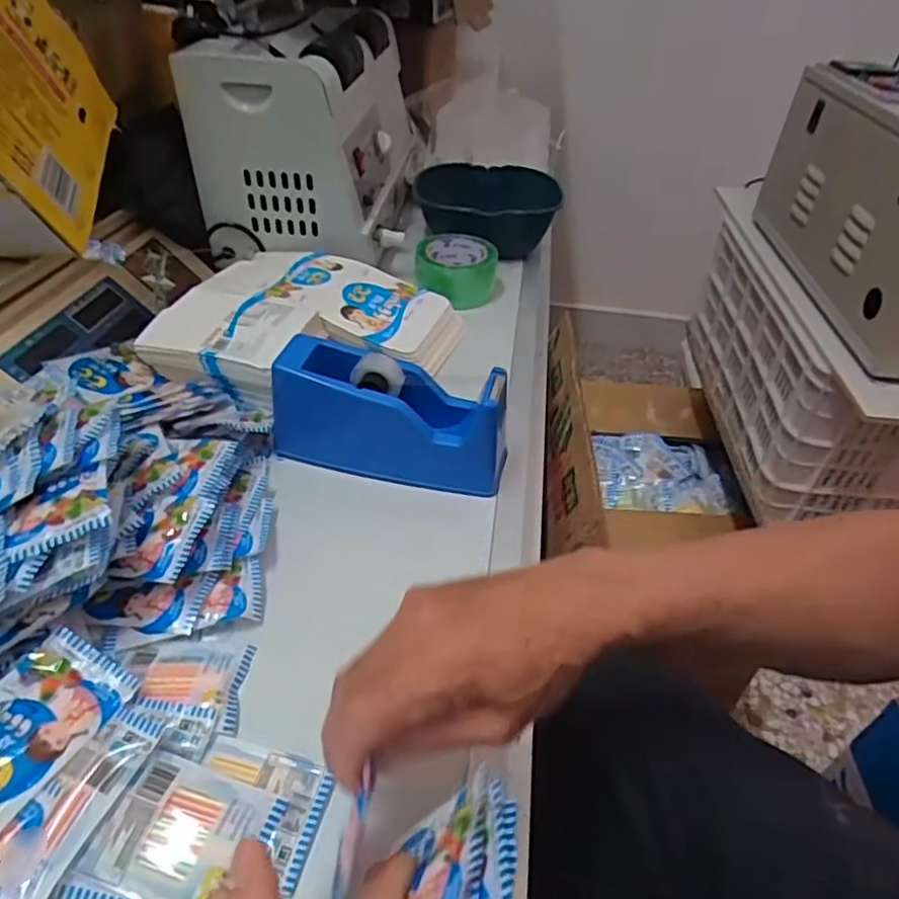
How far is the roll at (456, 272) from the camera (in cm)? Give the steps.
Opposite edges: (414, 272), (496, 272)
Actual span ≈ 10.8 cm
Apparent span = 496 - 414 = 82 px
Focal length ≈ 640 px
Distance from the camera = focal length × actual span / apparent span = 640 × 10.8 / 82 = 84.3 cm
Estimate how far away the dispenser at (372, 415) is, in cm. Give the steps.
Opposite edges: (273, 396), (505, 434)
Actual span ≈ 20.5 cm
Apparent span = √((505 - 273)² + (434 - 396)²) = 235 px
Distance from the camera = focal length × actual span / apparent span = 640 × 20.5 / 235 = 55.8 cm
